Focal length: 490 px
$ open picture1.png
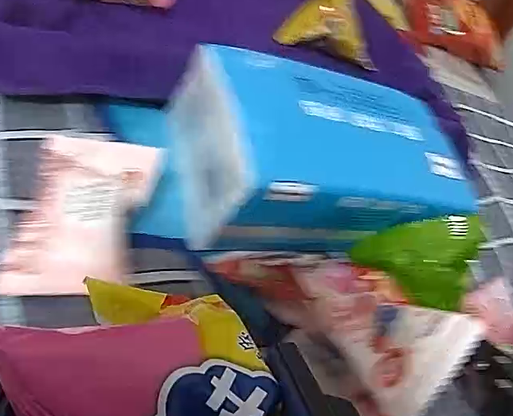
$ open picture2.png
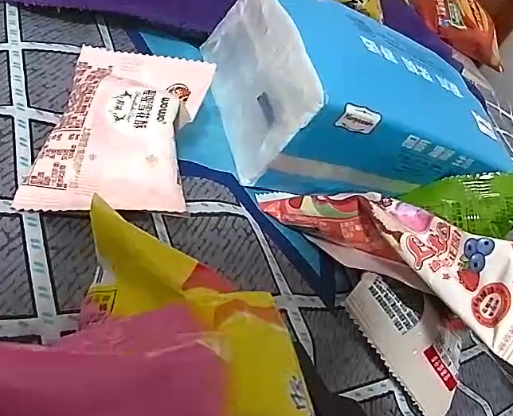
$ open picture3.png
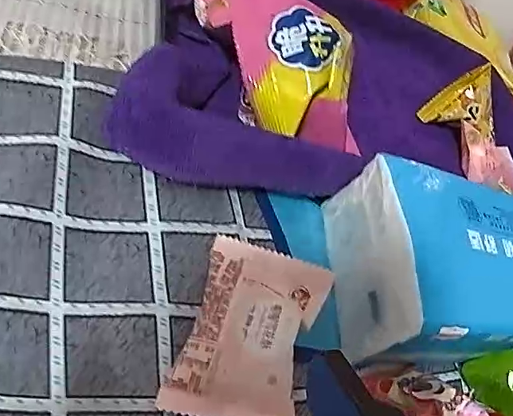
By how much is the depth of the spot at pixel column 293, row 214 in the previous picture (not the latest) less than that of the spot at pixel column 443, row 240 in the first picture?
4.2cm

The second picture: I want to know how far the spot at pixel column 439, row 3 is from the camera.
57.4cm

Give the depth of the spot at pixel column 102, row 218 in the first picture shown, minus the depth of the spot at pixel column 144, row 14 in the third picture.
-13.1cm

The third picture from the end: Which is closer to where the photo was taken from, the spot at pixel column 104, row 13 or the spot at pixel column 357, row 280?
the spot at pixel column 357, row 280

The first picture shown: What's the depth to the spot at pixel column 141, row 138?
24.4cm

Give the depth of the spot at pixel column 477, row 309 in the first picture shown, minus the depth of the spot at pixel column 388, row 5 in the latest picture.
-13.5cm

